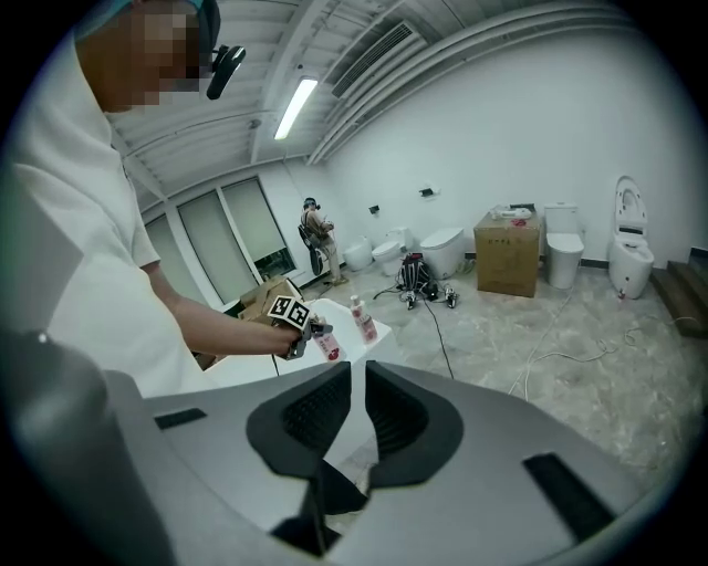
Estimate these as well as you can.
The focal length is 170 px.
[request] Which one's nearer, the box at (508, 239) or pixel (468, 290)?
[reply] the box at (508, 239)
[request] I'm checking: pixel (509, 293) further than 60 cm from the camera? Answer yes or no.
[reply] yes
